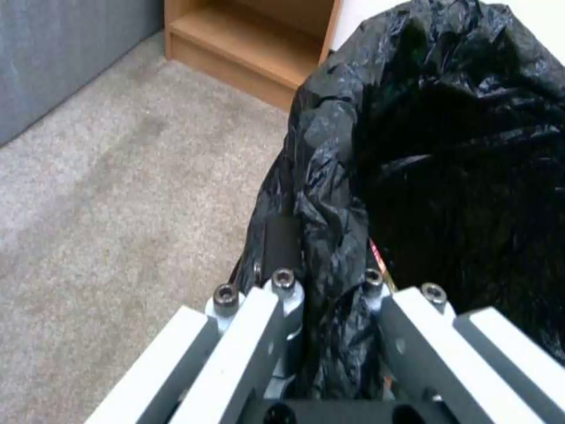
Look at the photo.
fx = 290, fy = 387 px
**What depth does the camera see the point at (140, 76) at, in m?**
0.663 metres.

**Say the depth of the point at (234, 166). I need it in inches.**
22.6 inches.

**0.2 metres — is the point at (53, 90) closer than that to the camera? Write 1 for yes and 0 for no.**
0

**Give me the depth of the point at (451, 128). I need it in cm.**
19.0 centimetres.

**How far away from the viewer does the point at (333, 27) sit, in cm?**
63.3 centimetres.

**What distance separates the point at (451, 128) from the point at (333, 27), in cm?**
51.4 centimetres.

